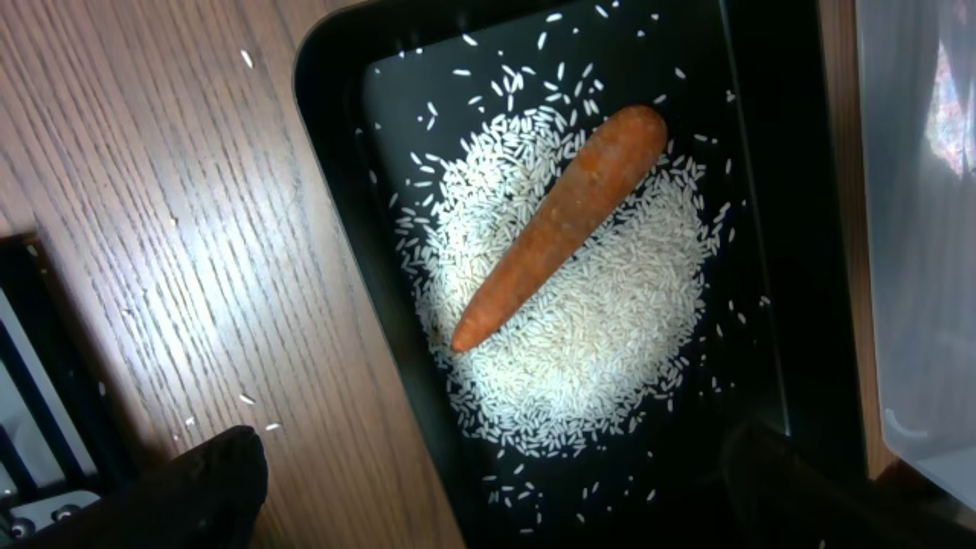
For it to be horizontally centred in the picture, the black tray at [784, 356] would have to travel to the left.
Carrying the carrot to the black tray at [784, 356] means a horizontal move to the right in the frame.
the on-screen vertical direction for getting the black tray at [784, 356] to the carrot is up
